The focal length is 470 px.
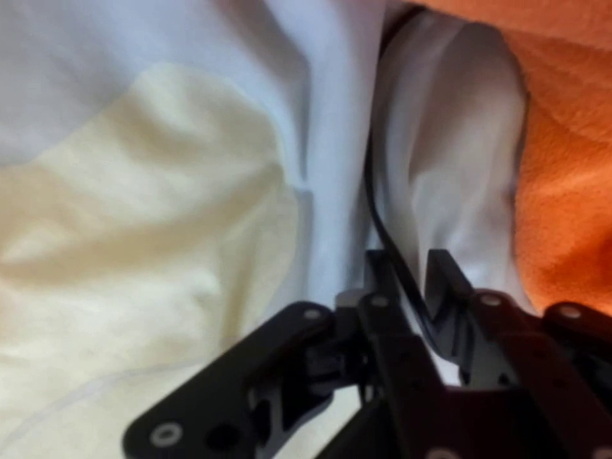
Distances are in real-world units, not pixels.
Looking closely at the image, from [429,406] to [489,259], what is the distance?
132 millimetres

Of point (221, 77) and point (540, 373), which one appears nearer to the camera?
point (540, 373)

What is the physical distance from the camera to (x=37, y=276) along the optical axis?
15.4 cm

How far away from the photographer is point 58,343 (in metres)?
0.161

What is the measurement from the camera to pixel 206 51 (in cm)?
15.4

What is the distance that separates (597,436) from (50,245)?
0.154 meters

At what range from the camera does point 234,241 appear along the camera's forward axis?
17.0 centimetres

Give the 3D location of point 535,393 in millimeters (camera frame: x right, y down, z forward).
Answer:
(42, 30, 84)

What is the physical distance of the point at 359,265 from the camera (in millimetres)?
183

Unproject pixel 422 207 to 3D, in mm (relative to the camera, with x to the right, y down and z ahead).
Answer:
(46, -9, 181)

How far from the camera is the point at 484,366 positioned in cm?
11.3

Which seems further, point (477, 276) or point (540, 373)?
point (477, 276)

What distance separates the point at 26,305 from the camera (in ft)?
0.509

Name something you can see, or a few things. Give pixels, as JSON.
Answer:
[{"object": "cable", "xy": [380, 222]}]

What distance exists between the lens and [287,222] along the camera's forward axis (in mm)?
175

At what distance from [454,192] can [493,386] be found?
95 mm

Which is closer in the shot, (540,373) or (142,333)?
(540,373)
